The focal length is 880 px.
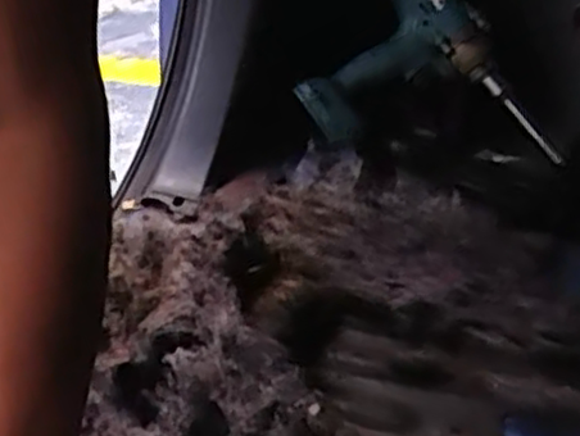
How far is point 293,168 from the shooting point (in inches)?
36.00

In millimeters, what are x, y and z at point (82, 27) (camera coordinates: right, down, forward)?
(-80, -73, 349)

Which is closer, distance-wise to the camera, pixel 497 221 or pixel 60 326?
pixel 60 326

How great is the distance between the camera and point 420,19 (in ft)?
2.96

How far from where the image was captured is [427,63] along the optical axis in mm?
910

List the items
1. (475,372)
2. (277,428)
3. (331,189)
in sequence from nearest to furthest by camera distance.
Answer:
1. (277,428)
2. (475,372)
3. (331,189)

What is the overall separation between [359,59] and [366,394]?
0.39 meters

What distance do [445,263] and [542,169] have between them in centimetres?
16.0

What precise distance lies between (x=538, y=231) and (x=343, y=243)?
19.4cm

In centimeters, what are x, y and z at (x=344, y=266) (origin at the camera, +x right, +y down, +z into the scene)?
(4.8, 4.2, 76.5)

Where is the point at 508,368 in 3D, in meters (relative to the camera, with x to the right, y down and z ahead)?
(0.173, 0.119, 0.684)

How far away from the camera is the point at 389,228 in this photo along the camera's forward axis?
0.83 meters

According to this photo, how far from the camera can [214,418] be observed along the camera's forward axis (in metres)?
0.55

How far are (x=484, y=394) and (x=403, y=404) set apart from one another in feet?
0.21

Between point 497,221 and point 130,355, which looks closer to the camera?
point 130,355

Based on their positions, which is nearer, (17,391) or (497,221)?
(17,391)

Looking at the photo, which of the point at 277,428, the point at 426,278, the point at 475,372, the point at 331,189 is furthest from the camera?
the point at 331,189

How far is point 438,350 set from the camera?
27.72 inches

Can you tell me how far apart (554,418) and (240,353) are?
0.25 m

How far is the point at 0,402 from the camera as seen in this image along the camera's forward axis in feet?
1.34

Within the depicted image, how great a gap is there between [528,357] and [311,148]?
1.115ft

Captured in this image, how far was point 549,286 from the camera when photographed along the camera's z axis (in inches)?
31.14

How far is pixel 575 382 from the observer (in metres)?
0.68
